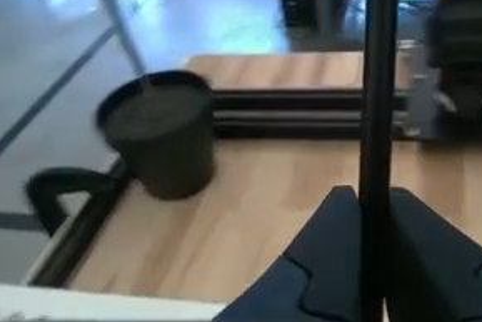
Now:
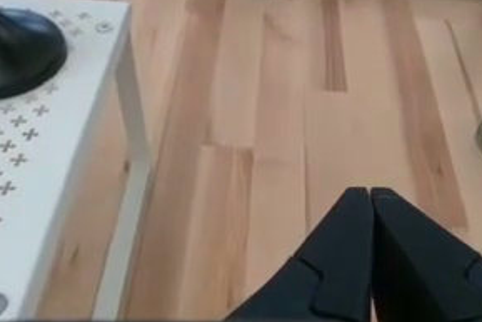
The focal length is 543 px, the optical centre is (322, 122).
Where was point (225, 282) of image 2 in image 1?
out of view
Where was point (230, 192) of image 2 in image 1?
out of view
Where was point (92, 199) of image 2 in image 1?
out of view
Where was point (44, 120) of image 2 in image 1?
out of view
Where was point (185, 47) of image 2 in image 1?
hidden
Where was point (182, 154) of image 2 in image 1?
out of view
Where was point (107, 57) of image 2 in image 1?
out of view
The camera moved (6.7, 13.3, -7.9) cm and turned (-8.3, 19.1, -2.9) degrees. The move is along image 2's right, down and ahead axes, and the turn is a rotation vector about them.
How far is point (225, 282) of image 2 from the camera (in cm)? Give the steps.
Match in image 1: out of view, so can't triangulate
Estimated depth ≈ 38.6 cm
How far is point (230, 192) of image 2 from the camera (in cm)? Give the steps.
Match in image 1: out of view, so can't triangulate
Estimated depth ≈ 44.3 cm
